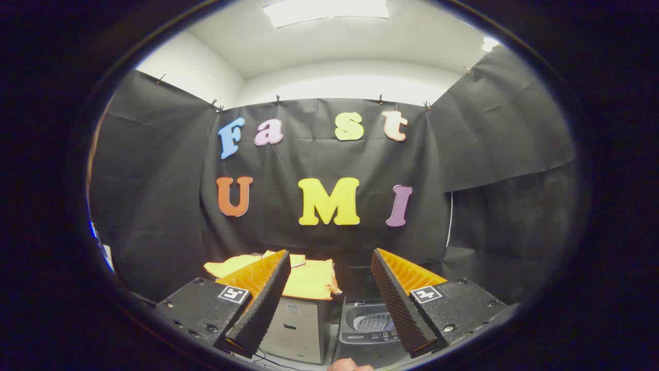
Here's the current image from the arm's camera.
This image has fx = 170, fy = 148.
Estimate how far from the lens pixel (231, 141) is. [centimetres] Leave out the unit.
106.0
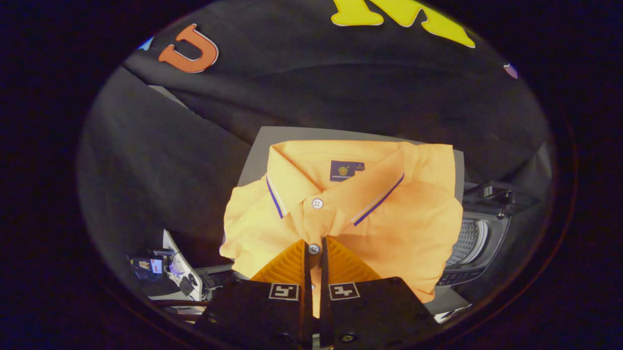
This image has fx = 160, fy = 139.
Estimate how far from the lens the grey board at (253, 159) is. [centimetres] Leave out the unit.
30.2
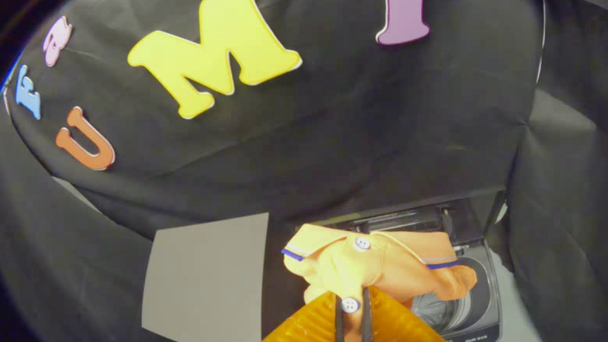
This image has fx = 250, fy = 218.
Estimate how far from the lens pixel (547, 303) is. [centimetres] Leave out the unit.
39.3
